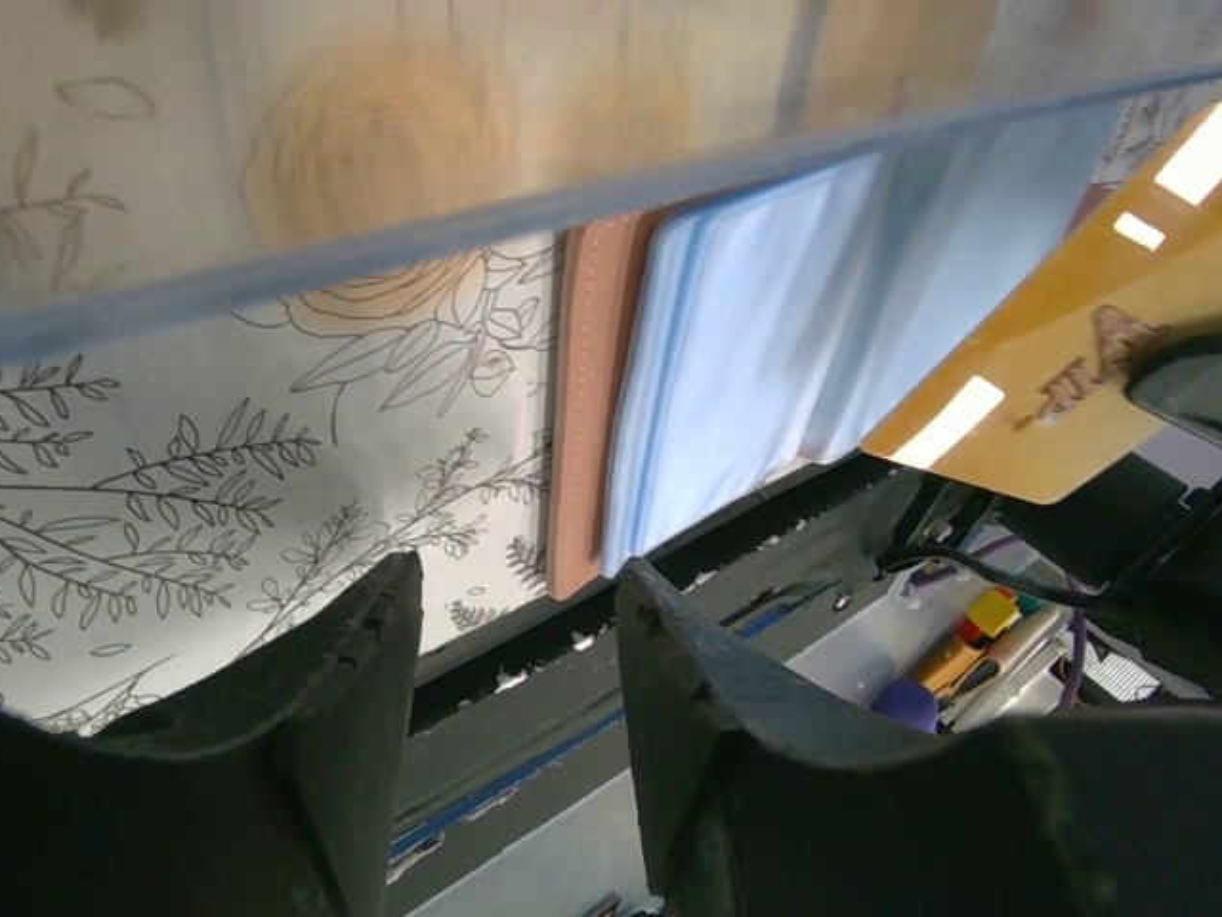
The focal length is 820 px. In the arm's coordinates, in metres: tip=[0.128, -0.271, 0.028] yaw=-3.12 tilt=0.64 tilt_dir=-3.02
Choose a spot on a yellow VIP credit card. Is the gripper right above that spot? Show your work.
Yellow VIP credit card: pixel (1198, 253)
Spot straight below the gripper: (450, 500)
Offset right in the picture ≈ 0.116 m
Offset up in the picture ≈ 0.046 m
Picture right, in the arm's axes = (cos(yaw), sin(yaw)) = (cos(-3.12), sin(-3.12)) = (-1.000, -0.022)
Picture up, in the arm's axes = (-sin(yaw), cos(yaw)) = (0.022, -1.000)
Move = offset right × picture right + offset up × picture up = 0.116 × (-1.000, -0.022) + 0.046 × (0.022, -1.000) = (-0.115, -0.049) m
Target = tip + move = (0.128, -0.271) + (-0.115, -0.049) = (0.013, -0.320) m
Distance to move = √((-0.115)² + (-0.049)²) = 0.125 m
Lined up (within 0.02 m)? 0.125 ≥ 0.02, so no
